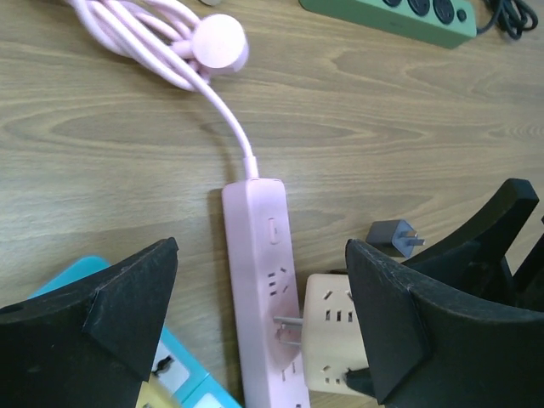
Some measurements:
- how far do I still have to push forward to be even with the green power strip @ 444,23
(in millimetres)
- Around 314 millimetres to go.
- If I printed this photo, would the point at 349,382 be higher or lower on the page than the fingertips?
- In the photo, the point at 349,382 appears lower than the fingertips.
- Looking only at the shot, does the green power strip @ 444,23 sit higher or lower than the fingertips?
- The green power strip @ 444,23 is higher in the shot.
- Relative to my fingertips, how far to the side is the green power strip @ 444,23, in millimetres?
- Should be 200 millimetres to the right.
